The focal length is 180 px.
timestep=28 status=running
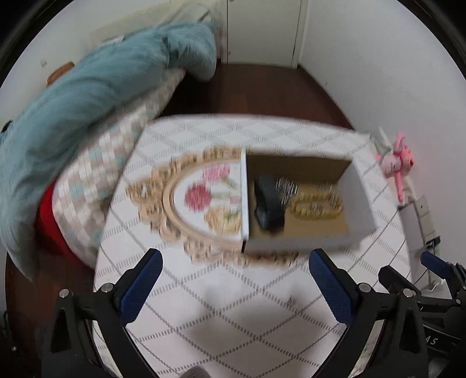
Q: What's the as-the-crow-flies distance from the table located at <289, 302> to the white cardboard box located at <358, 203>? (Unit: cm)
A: 17.4
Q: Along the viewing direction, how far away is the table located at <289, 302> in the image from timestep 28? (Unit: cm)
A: 19.9
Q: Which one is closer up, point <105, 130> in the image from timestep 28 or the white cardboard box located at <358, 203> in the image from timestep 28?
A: white cardboard box located at <358, 203> in the image from timestep 28
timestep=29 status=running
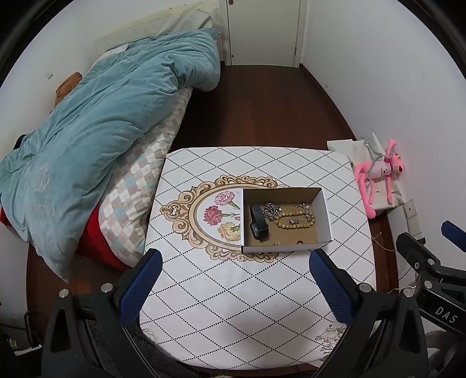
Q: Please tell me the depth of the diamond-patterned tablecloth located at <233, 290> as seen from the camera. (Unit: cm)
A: 33.6
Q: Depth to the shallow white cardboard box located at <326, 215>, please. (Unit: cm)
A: 33.4
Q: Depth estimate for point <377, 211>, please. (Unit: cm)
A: 71.3
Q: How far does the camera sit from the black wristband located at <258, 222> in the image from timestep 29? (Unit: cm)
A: 35.1
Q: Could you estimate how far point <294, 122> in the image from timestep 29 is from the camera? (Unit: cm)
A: 122.1
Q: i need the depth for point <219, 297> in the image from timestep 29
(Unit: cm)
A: 33.0
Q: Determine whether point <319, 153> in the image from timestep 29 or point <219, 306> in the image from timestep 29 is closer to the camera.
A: point <219, 306> in the image from timestep 29
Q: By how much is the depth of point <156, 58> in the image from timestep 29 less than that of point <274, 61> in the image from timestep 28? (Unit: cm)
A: 117.8
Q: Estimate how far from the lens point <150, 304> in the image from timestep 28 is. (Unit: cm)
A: 19.2
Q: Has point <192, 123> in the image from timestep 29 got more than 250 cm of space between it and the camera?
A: no
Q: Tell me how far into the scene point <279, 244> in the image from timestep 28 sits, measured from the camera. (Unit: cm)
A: 19.4
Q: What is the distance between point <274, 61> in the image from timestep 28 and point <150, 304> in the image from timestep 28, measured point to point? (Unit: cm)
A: 241.8
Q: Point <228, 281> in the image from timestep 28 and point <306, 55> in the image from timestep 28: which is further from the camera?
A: point <306, 55> in the image from timestep 28
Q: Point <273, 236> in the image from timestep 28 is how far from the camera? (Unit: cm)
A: 24.5
